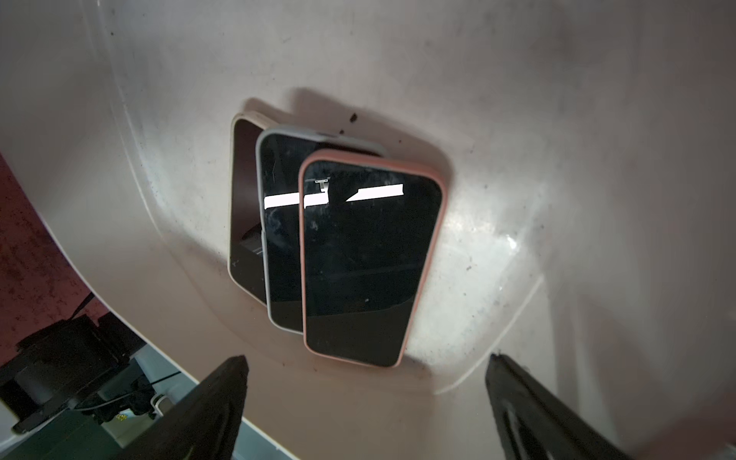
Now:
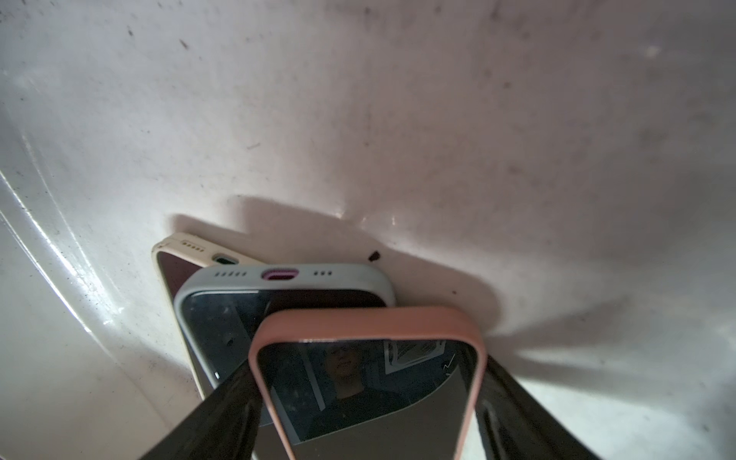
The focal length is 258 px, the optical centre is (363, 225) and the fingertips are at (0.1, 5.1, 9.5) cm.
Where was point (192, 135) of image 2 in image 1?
[249, 34]
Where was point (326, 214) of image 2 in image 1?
[326, 88]
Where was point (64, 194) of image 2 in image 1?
[155, 90]
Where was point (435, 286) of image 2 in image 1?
[389, 138]
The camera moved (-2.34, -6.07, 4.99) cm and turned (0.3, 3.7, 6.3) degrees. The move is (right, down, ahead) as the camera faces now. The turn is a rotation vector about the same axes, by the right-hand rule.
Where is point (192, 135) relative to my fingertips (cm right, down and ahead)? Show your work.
Same point in image 1: (249, 34)
Lens distortion: small, but non-square pixels can throw off triangulation
Estimated depth ≈ 8.7 cm
Right of the camera ≈ -5.8 cm
Down from the camera ≈ -2.8 cm
From the fingertips = (right, down, depth) - fingertips = (-5.8, -2.8, 8.7) - (0.1, 5.1, 9.5) = (-5.9, -7.9, -0.8) cm
Is that point where the fingertips would close? no
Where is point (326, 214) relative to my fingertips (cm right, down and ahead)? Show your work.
Same point in image 1: (326, 88)
Lens distortion: small, but non-square pixels can throw off triangulation
Estimated depth ≈ 8.6 cm
Right of the camera = (x - centre x) × depth / focal length = (326 - 363) × 8.6 / 258 = -1.2 cm
Down from the camera = (y - centre y) × depth / focal length = (214 - 225) × 8.6 / 258 = -0.4 cm
From the fingertips = (right, down, depth) - fingertips = (-1.2, -0.4, 8.6) - (0.1, 5.1, 9.5) = (-1.3, -5.5, -0.9) cm
Is that point where the fingertips would close? no
